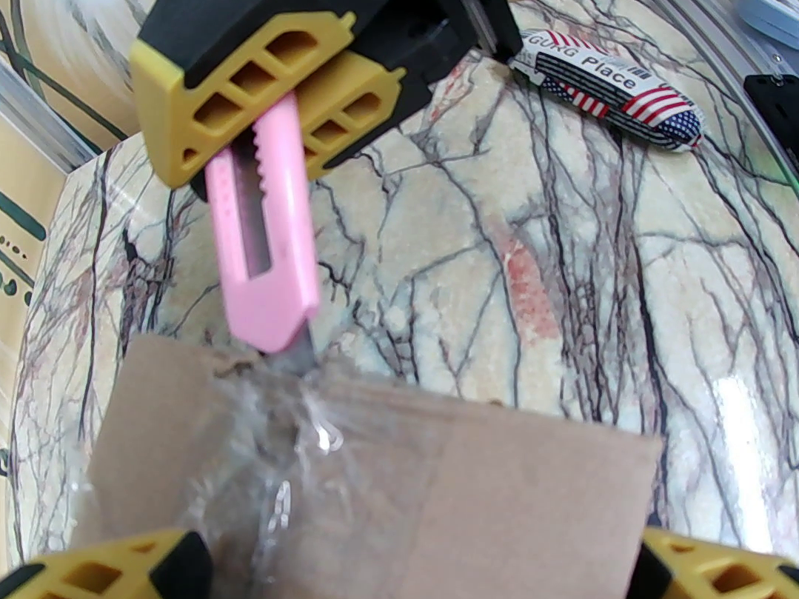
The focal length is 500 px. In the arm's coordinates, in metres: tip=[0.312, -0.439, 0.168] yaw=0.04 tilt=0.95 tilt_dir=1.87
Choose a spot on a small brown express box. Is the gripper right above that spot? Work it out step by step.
Small brown express box: pixel (457, 548)
Spot straight below the gripper: (386, 547)
Error right in the image ≈ 0.016 m
Error up in the image ≈ -0.001 m
Image right, in the arm's axes = (cos(yaw), sin(yaw)) = (cos(0.04), sin(0.04)) = (0.999, 0.040)
Image up, in the arm's axes = (-sin(yaw), cos(yaw)) = (-0.040, 0.999)
Move = error right × image right + error up × image up = 0.016 × (0.999, 0.040) + (-0.001) × (-0.040, 0.999) = (0.016, 0.000) m
Goal = tip + move = (0.312, -0.439) + (0.016, 0.000) = (0.328, -0.439) m
Length of the move = √(0.016² + 0.000²) = 0.016 m
Lined up (within 0.02 m)? 0.016 < 0.02, so yes
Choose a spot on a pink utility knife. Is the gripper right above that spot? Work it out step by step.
Pink utility knife: pixel (263, 250)
Spot straight below the gripper: (386, 547)
Error right in the image ≈ -0.024 m
Error up in the image ≈ 0.064 m
Image right, in the arm's axes = (cos(yaw), sin(yaw)) = (cos(0.04), sin(0.04)) = (0.999, 0.040)
Image up, in the arm's axes = (-sin(yaw), cos(yaw)) = (-0.040, 0.999)
Move = error right × image right + error up × image up = -0.024 × (0.999, 0.040) + 0.064 × (-0.040, 0.999) = (-0.027, 0.063) m
Goal = tip + move = (0.312, -0.439) + (-0.027, 0.063) = (0.285, -0.376) m
Length of the move = √((-0.027)² + 0.063²) = 0.069 m
Lined up (within 0.02 m)? 0.069 ≥ 0.02, so no
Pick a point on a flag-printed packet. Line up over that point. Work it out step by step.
Flag-printed packet: pixel (612, 89)
Spot straight below the gripper: (386, 547)
Error right in the image ≈ 0.109 m
Error up in the image ≈ 0.256 m
Image right, in the arm's axes = (cos(yaw), sin(yaw)) = (cos(0.04), sin(0.04)) = (0.999, 0.040)
Image up, in the arm's axes = (-sin(yaw), cos(yaw)) = (-0.040, 0.999)
Move = error right × image right + error up × image up = 0.109 × (0.999, 0.040) + 0.256 × (-0.040, 0.999) = (0.099, 0.260) m
Goal = tip + move = (0.312, -0.439) + (0.099, 0.260) = (0.411, -0.179) m
Length of the move = √(0.099² + 0.260²) = 0.278 m
Lined up before moving (within 0.02 m)? 0.278 ≥ 0.02, so no
